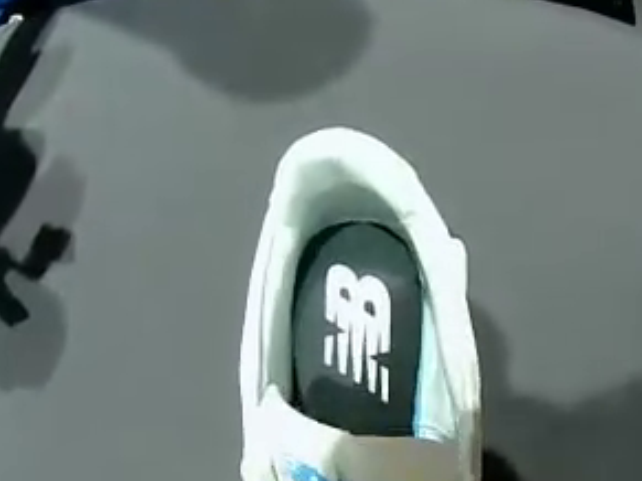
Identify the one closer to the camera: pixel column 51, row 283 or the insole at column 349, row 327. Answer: insole at column 349, row 327
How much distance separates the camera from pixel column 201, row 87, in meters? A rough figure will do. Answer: 0.34
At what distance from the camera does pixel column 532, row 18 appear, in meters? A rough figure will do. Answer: 0.30
